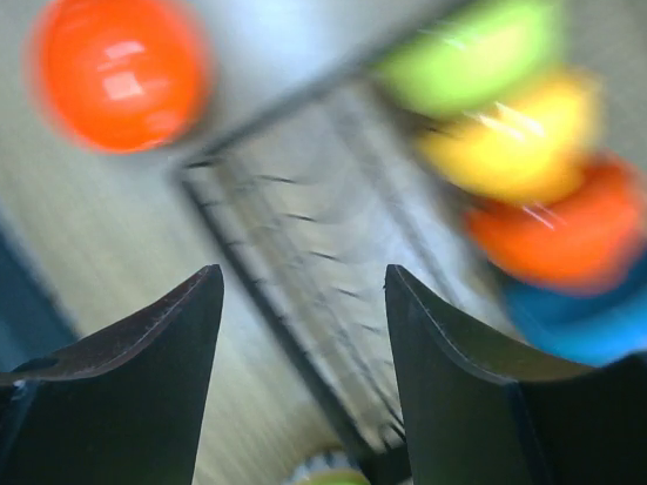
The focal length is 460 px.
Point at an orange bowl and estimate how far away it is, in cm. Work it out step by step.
Pixel: (121, 59)
Endpoints: (35, 85), (207, 42)
Apparent span = √((207 - 35)² + (85 - 42)²) = 177 px
True span ≈ 12.4 cm
Distance from the camera = focal length · true span / apparent span = 460 · 12.4 / 177 = 32.2 cm
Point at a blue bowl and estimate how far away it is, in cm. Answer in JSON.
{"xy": [593, 330], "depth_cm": 28.7}
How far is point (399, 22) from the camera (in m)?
0.359
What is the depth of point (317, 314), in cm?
38.8
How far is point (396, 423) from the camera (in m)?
0.401
